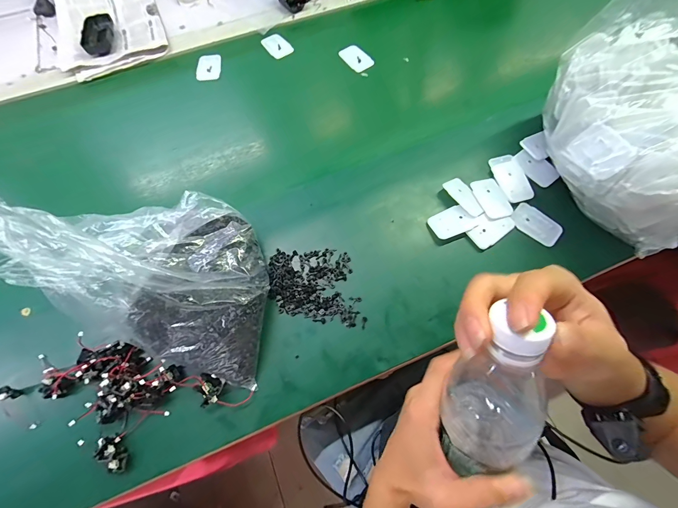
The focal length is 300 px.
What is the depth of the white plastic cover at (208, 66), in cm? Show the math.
Edge pixels: (208, 54), (208, 81)
Real size: about 5.1 cm
Size in pixels = 81 - 54 = 27 px
Distance from the camera = focal length * real size / size in pixels = 300 * 5.1 / 27 = 56.7 cm
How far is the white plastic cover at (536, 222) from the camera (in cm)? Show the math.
Edge pixels: (514, 209), (558, 239)
Real size: about 7.8 cm
Size in pixels = sqrt((558 - 514)^2 + (239 - 209)^2) = 53 px
Distance from the camera = focal length * real size / size in pixels = 300 * 7.8 / 53 = 44.2 cm
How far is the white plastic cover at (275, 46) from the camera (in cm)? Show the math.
Edge pixels: (268, 36), (286, 56)
Real size: about 5.5 cm
Size in pixels = sqrt((286 - 268)^2 + (56 - 36)^2) = 27 px
Distance from the camera = focal length * real size / size in pixels = 300 * 5.5 / 27 = 61.1 cm
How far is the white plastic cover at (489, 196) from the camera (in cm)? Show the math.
Edge pixels: (480, 180), (504, 217)
Real size: about 6.6 cm
Size in pixels = sqrt((504 - 480)^2 + (217 - 180)^2) = 44 px
Distance from the camera = focal length * real size / size in pixels = 300 * 6.6 / 44 = 45.0 cm
